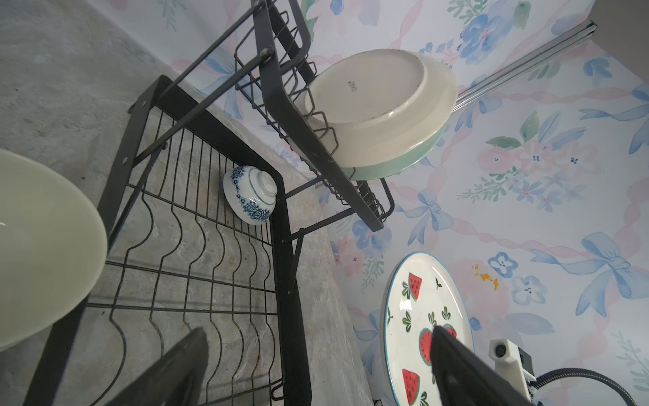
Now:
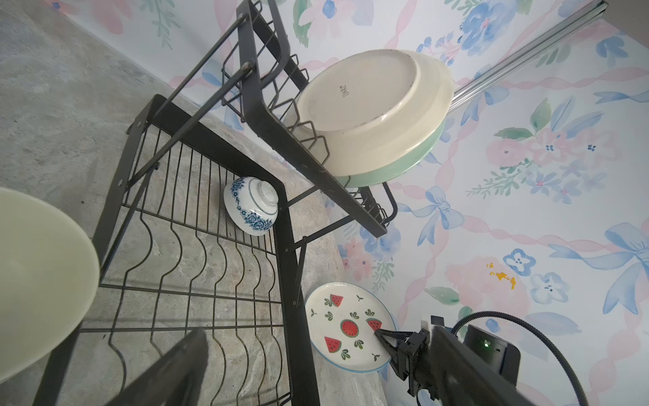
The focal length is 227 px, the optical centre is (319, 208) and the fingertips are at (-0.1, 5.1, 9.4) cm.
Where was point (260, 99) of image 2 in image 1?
[280, 85]
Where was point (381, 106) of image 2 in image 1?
[388, 103]
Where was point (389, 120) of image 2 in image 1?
[395, 117]
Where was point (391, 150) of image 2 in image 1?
[395, 146]
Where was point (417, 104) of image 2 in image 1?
[422, 104]
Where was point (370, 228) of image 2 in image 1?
[369, 222]
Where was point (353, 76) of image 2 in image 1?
[361, 73]
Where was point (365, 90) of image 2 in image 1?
[372, 87]
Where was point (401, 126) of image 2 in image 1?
[406, 124]
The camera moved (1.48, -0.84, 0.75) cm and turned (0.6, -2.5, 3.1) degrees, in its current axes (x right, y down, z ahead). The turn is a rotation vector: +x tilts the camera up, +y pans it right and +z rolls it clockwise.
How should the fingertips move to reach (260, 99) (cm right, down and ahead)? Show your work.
Same point in image 1: (280, 85)
Lens distortion: small
With the camera's turn undone = (280, 85) rotated by (-0.6, 2.5, -3.1) degrees = (284, 91)
Parallax in x = 284 - 260 = 24 px
Pixels from centre = 284 - 319 = -35 px
Depth = (focal length * move right - pixels from centre * move ahead) / parallax = (227 * 1.48 - (-35) * 0.75) / 24 = (335.96 - (-26.25)) / 24 = 362.21 / 24 = 15.1 cm
Right of the camera ~ -3.9 cm
Down from the camera ~ -6.8 cm
Offset = (right, down, depth) - fingertips = (-3.9, -6.8, 15.1) - (-0.1, 5.1, 9.4) = (-3.8, -11.9, 5.7) cm
Would the fingertips close on that exact spot? no
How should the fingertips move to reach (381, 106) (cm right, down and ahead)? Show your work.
Same point in image 1: (388, 103)
Lens distortion: small, but non-square pixels can throw off triangulation
Depth by eye ~ 21.5 cm
Right of the camera ~ 5.9 cm
Down from the camera ~ -9.0 cm
Offset = (right, down, depth) - fingertips = (5.9, -9.0, 21.5) - (-0.1, 5.1, 9.4) = (6.0, -14.1, 12.1) cm
Would the fingertips close on that exact spot? no
